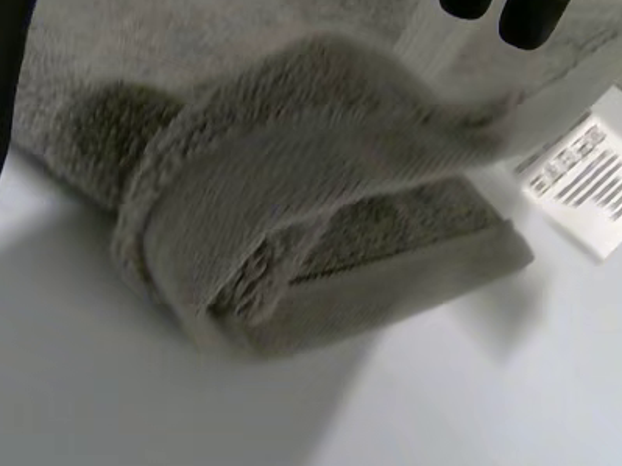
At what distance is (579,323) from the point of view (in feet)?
1.22

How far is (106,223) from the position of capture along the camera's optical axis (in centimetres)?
27.1

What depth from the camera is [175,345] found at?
0.26 metres

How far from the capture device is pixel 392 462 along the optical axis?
273 mm

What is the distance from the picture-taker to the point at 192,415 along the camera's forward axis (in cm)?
24.7

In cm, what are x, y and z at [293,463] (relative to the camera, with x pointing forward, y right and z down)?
(25.5, -0.7, 9.2)

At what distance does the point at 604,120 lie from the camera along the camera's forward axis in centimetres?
54.6

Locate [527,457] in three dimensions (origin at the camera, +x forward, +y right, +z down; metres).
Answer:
(0.305, 0.103, 0.106)

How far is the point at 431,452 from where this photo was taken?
28.4 centimetres

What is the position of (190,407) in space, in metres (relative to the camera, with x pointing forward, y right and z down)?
(0.249, -0.048, 0.069)

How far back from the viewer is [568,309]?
0.37 meters

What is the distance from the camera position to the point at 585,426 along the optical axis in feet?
1.09
